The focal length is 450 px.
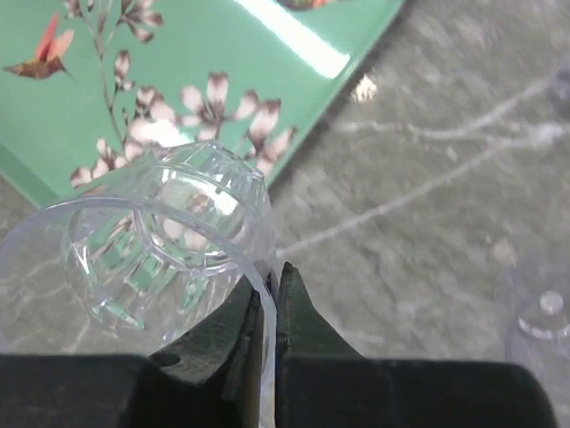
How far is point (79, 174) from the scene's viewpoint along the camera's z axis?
1.175 ft

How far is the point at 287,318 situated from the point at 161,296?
0.282 ft

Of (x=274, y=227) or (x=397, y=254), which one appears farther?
(x=274, y=227)

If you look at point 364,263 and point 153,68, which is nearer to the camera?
point 364,263

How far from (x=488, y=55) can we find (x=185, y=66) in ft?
0.664

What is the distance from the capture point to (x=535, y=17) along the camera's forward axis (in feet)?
0.878

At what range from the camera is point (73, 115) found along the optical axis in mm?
353

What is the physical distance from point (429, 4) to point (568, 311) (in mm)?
213

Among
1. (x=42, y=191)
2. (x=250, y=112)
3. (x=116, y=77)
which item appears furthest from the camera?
(x=42, y=191)

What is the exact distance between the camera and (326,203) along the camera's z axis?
1.025ft

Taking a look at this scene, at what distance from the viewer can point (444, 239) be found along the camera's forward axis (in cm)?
29.4

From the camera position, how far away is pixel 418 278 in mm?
301

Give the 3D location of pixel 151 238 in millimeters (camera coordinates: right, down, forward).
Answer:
(-47, 9, 160)

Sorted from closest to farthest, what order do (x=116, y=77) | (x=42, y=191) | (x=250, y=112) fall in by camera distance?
(x=250, y=112)
(x=116, y=77)
(x=42, y=191)

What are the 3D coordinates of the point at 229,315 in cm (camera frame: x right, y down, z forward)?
(-1.2, 2.2, 9.8)

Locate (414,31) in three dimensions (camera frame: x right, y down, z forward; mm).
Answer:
(83, -116, 286)

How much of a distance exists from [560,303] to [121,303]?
0.855ft

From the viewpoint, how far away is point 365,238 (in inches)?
12.11

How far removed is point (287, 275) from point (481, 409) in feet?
0.329

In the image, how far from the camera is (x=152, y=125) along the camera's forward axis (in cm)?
33.6

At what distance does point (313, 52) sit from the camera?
0.300 meters

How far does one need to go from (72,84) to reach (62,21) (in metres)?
0.048
